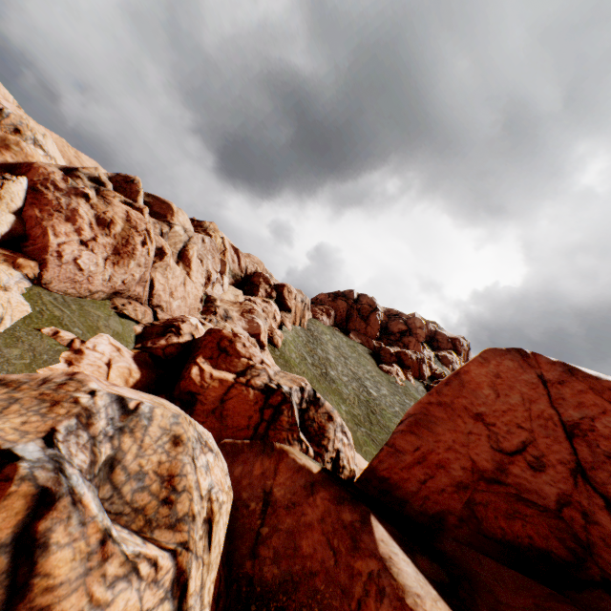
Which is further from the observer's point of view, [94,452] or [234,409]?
[234,409]

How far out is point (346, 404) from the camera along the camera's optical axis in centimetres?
3784

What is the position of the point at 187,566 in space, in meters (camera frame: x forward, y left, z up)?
(6.62, 2.56, -5.66)

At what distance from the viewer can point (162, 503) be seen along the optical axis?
22.8ft

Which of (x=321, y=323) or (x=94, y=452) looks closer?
(x=94, y=452)

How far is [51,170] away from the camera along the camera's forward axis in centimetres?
1747

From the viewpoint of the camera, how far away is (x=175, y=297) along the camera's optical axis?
73.4 ft

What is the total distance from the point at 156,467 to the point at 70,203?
53.7ft

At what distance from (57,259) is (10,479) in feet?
43.7

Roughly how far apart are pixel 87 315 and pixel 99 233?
16.1ft

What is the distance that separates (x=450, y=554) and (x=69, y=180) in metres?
25.6

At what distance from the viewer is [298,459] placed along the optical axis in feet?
39.2

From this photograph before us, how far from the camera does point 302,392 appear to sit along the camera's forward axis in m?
17.3

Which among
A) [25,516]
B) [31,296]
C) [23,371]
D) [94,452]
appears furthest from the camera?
[31,296]

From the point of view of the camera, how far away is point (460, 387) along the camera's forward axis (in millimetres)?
17125

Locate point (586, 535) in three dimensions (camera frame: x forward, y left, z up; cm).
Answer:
(1286, -1183, -966)

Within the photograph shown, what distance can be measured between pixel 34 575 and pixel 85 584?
2.57ft

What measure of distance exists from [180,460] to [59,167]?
20.1m

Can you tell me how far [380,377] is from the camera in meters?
53.7

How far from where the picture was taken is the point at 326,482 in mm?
11125

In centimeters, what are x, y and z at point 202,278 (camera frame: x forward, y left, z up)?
(2619, 880, 233)

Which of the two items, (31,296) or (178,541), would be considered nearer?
(178,541)

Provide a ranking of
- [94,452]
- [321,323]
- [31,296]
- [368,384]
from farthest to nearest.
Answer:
[321,323]
[368,384]
[31,296]
[94,452]
